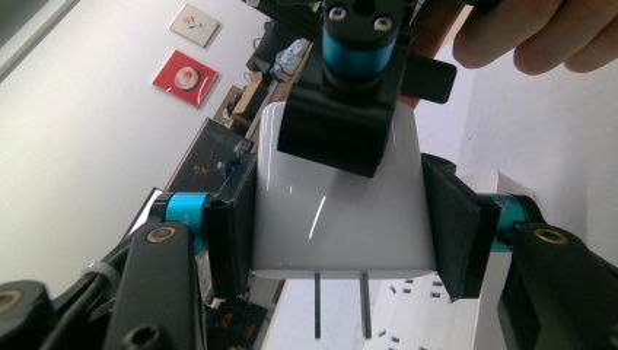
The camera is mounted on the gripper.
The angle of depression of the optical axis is 14°.
